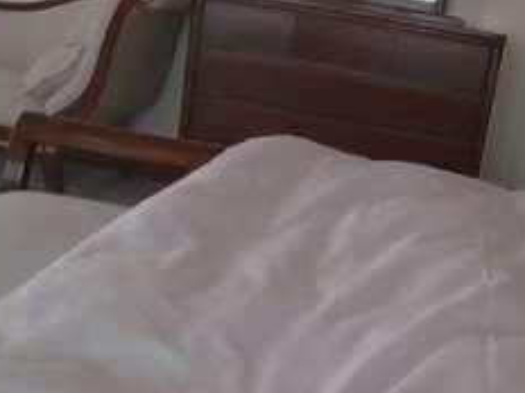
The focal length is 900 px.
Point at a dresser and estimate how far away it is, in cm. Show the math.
Location: (354, 77)
Edge pixels: (188, 59), (491, 96)
Size in the image = √((491 − 188)² + (96 − 59)²) = 305 px
Actual size ≈ 111.1 cm
Depth = focal length × actual size ÷ size in the image = 900 × 111.1 ÷ 305 = 327.8 cm
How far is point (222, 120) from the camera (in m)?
3.304
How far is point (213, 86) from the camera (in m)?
3.275
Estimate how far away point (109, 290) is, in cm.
84.5
